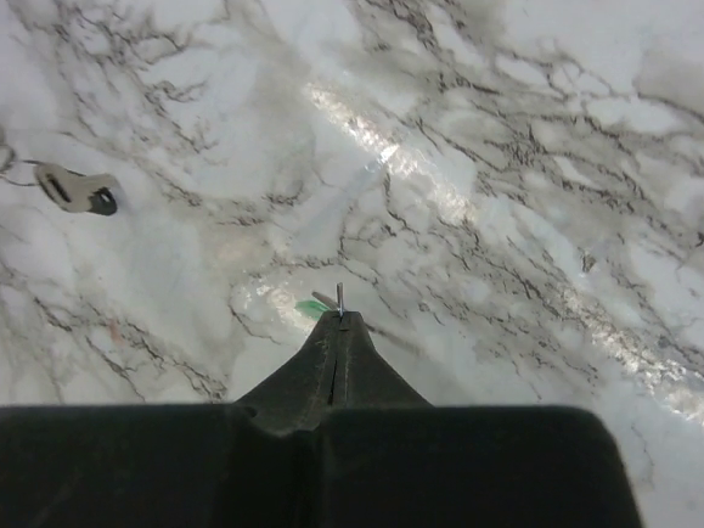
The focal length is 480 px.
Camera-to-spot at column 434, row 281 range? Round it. roughly 21cm
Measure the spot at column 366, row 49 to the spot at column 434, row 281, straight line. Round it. roughly 11cm
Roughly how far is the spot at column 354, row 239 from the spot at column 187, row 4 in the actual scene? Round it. roughly 15cm
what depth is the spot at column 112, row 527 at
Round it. roughly 3cm
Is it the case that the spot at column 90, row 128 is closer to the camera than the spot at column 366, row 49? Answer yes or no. no
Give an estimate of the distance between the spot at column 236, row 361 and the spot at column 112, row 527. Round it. roughly 21cm
